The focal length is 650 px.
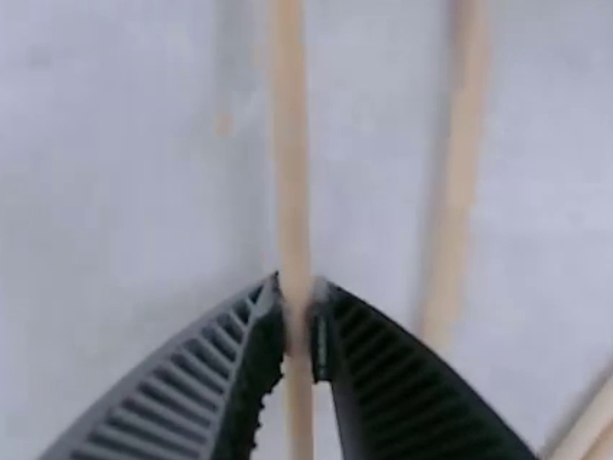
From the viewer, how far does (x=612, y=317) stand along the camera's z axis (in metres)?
0.145

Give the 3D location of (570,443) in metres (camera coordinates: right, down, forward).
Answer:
(0.064, 0.052, 0.160)

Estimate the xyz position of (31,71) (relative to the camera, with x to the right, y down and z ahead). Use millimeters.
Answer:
(-55, -32, 130)

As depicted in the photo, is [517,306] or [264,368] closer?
[264,368]

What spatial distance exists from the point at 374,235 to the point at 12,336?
0.089 metres

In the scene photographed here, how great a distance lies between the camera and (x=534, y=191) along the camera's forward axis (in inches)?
5.26

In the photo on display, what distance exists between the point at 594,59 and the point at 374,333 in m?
0.067

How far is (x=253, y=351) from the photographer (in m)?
0.110

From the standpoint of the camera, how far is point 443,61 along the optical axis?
4.86 inches

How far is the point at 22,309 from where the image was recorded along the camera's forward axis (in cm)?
15.5

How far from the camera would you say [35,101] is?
0.133 meters

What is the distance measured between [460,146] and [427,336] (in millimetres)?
46

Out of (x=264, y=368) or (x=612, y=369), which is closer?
(x=264, y=368)

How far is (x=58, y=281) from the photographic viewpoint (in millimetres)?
151

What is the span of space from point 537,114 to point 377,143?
0.032m

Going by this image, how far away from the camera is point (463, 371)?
0.154 meters

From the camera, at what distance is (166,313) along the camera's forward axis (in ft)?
0.501

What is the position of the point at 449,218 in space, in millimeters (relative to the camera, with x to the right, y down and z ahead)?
(30, -2, 138)

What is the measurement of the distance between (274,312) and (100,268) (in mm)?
50

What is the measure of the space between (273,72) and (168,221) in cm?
4.1
